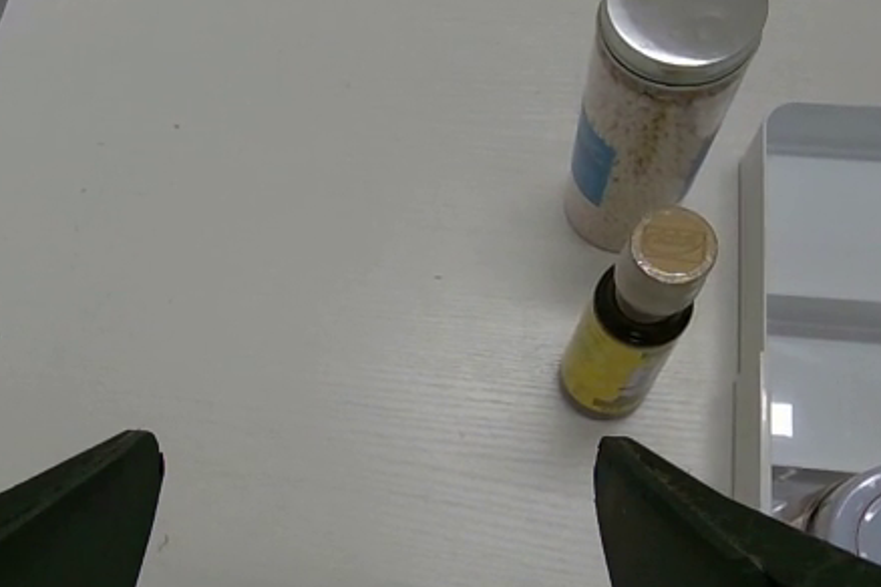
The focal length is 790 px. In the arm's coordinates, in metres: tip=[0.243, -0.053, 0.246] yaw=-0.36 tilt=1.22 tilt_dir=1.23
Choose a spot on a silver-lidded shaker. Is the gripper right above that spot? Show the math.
Silver-lidded shaker: pixel (682, 15)
Where the gripper would land: (418, 563)
Gap right in the picture ≈ 0.099 m
Gap up in the picture ≈ 0.174 m
Picture right, in the arm's axes = (cos(yaw), sin(yaw)) = (cos(-0.36), sin(-0.36)) = (0.936, -0.352)
Picture up, in the arm's axes = (-sin(yaw), cos(yaw)) = (0.352, 0.936)
Move = gap right × picture right + gap up × picture up = 0.099 × (0.936, -0.352) + 0.174 × (0.352, 0.936) = (0.154, 0.128) m
Target = tip + move = (0.243, -0.053) + (0.154, 0.128) = (0.397, 0.075) m
Distance to move = √(0.154² + 0.128²) = 0.200 m
Lined up (within 0.02 m)? 0.200 ≥ 0.02, so no
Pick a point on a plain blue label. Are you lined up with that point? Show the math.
Plain blue label: pixel (592, 153)
Where the gripper would land: (418, 563)
Gap right in the picture ≈ 0.079 m
Gap up in the picture ≈ 0.168 m
Picture right, in the arm's axes = (cos(yaw), sin(yaw)) = (cos(-0.36), sin(-0.36)) = (0.936, -0.352)
Picture up, in the arm's axes = (-sin(yaw), cos(yaw)) = (0.352, 0.936)
Move = gap right × picture right + gap up × picture up = 0.079 × (0.936, -0.352) + 0.168 × (0.352, 0.936) = (0.133, 0.129) m
Target = tip + move = (0.243, -0.053) + (0.133, 0.129) = (0.376, 0.076) m
Distance to move = √(0.133² + 0.129²) = 0.185 m
Lined up (within 0.02 m)? 0.185 ≥ 0.02, so no
